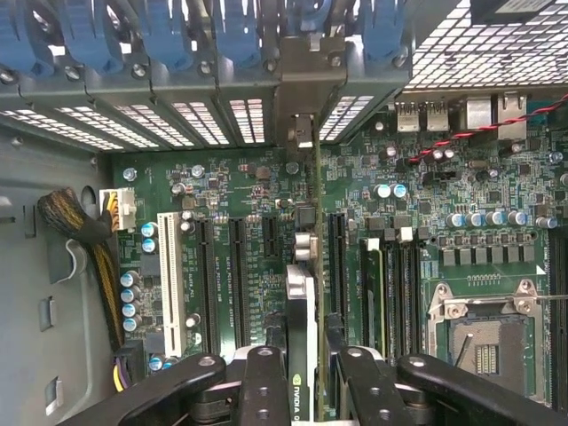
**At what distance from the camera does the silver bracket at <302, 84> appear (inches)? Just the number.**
4.3

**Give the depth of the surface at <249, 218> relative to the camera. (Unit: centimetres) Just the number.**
21.9

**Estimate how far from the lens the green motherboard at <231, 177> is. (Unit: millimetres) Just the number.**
218

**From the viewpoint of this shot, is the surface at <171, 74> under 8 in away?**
Yes

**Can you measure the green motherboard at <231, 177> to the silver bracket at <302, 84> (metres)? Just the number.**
0.116

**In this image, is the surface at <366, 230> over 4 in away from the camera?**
Yes

